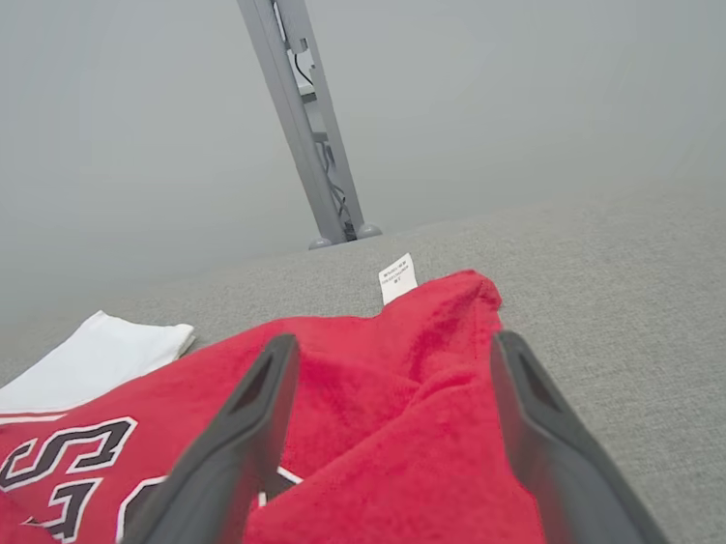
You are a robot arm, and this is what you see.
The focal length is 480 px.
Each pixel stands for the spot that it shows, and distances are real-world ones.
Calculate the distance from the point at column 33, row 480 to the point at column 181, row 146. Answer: 512 millimeters.
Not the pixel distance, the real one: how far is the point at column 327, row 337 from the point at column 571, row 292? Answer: 148 millimeters.
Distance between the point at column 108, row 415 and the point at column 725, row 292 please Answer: 323 millimeters.
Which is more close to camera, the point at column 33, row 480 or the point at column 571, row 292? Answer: The point at column 33, row 480.
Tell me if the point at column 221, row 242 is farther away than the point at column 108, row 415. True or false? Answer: True.
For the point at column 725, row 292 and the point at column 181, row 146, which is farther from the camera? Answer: The point at column 181, row 146.
